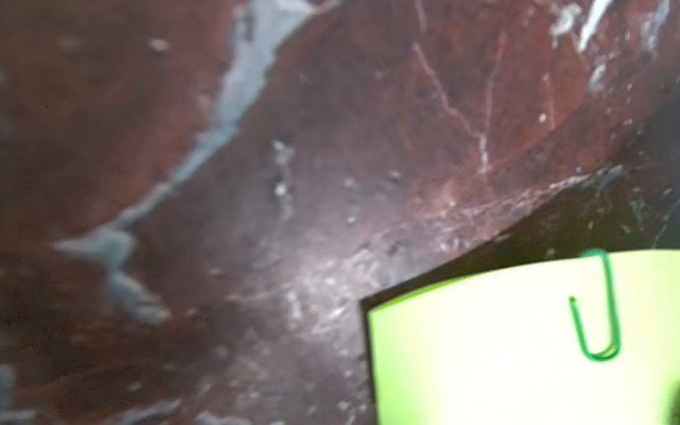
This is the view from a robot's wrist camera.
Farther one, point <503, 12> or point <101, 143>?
point <503, 12>

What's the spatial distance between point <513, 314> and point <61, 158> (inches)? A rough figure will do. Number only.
3

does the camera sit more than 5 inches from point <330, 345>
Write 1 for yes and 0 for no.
0

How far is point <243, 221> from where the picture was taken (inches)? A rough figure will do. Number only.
3

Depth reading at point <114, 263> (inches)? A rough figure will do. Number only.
3

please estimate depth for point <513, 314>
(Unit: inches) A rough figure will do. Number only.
4

